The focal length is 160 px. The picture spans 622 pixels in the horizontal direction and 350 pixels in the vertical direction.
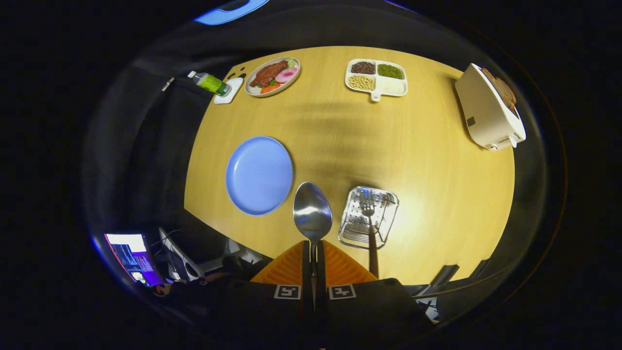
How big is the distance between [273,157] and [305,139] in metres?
0.091

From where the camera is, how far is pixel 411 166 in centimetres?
27.6

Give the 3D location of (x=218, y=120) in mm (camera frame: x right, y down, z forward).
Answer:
(-356, -261, 473)

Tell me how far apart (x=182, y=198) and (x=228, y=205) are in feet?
2.025

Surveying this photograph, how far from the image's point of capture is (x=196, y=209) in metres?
0.484

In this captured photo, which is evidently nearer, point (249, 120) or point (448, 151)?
point (448, 151)

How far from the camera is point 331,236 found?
32.3 cm

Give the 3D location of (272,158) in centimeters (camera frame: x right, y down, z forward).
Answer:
(-10.3, -6.5, 37.4)

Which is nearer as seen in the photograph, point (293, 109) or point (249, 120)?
point (293, 109)

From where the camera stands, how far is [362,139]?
31.3 centimetres

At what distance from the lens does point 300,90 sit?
375 millimetres

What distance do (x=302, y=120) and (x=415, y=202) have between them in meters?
0.333

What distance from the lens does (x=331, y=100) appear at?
1.124ft

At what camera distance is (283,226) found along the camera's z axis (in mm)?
364

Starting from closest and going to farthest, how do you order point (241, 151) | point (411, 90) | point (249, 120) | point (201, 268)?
point (411, 90), point (241, 151), point (249, 120), point (201, 268)

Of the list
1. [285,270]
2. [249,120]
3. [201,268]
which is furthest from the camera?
[201,268]

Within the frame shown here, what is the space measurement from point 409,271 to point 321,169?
33.9 cm

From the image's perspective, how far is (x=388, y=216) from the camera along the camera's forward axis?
0.280 m

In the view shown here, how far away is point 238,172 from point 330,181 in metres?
0.253

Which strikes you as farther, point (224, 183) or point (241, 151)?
point (224, 183)

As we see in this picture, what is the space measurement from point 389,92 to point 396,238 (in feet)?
1.219

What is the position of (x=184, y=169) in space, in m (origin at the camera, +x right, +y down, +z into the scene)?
(-0.785, -0.084, 0.725)

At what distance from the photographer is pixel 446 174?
246 mm
